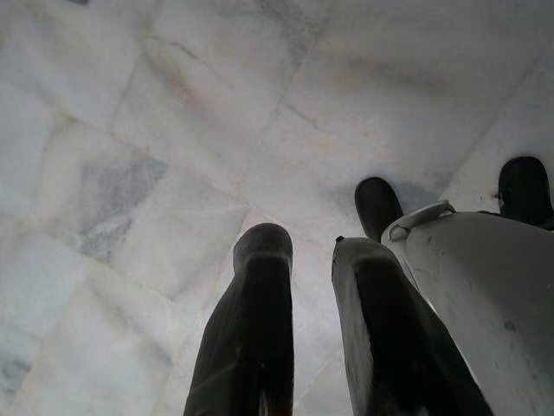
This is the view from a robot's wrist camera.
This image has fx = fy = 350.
Looking at this photo, would you say the spot at 69,144 is nearer to the camera than the spot at 224,298? Answer yes or no.
=> no
Looking at this photo, what's the depth of the spot at 434,190?
=> 60.4 centimeters
What's the depth of the spot at 169,118 in this frame?
=> 66.7 centimeters
Estimate the true distance between the spot at 434,190 and the spot at 91,168.
=> 65.4 centimeters
